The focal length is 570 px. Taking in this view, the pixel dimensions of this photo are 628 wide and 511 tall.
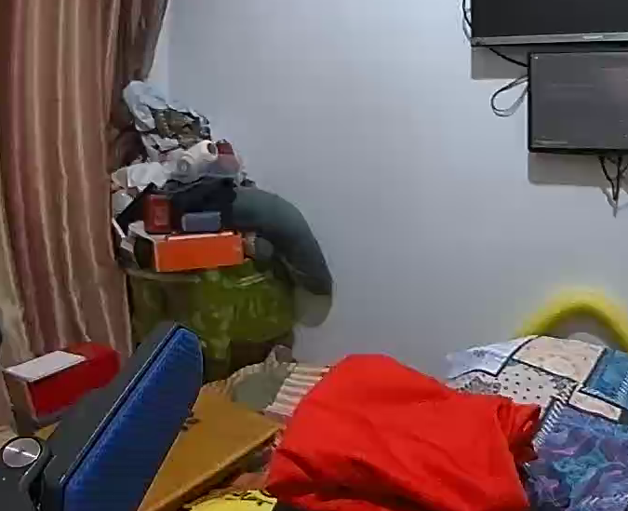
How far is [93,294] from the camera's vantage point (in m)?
1.822

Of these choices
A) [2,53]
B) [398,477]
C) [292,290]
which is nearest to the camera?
[398,477]

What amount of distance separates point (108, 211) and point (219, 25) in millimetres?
815

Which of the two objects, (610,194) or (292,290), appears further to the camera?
(292,290)

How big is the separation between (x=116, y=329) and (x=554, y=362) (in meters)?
1.443

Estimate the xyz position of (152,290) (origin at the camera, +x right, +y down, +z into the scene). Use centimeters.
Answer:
(-52.3, 12.2, 179.9)

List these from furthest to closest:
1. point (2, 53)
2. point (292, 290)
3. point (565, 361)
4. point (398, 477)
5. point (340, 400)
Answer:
point (292, 290), point (2, 53), point (565, 361), point (340, 400), point (398, 477)

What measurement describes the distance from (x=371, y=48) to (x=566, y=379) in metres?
1.257

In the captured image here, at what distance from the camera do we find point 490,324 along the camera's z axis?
170.1 centimetres

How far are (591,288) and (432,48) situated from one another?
862 millimetres

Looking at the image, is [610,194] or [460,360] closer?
[460,360]

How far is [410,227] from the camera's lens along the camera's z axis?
5.850 feet

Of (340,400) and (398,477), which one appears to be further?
(340,400)

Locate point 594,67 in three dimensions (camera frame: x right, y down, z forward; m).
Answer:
(0.730, -0.487, 1.317)

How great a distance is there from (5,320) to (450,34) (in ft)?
5.333

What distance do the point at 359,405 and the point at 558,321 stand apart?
1180 mm

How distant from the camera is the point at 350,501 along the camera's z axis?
48.6 cm

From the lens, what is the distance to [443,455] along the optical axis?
0.513 meters

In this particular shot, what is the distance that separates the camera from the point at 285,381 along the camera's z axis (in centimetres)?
134.9

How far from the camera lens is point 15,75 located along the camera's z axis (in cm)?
160.0

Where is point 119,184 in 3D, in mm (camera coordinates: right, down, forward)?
(-703, -229, 1968)

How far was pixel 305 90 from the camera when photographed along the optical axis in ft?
6.221

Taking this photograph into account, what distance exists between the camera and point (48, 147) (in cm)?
171.1
